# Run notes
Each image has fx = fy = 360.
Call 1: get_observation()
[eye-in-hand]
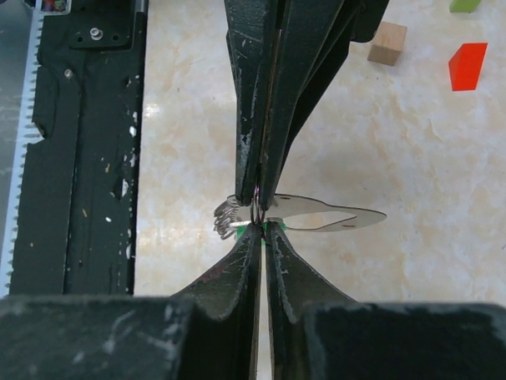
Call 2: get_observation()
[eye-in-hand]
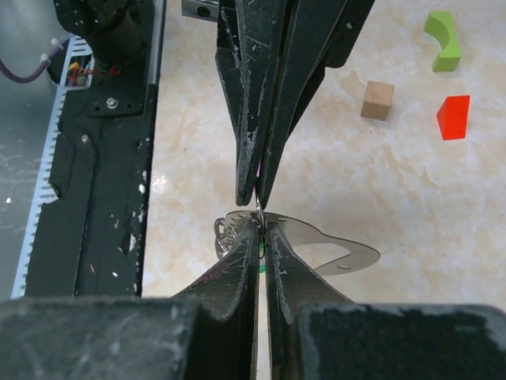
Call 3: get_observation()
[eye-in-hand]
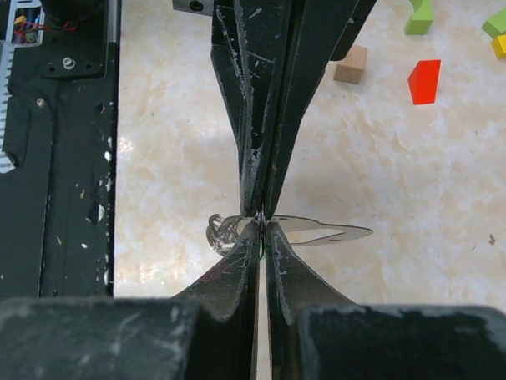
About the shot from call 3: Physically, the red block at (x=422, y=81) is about 49 mm in length.
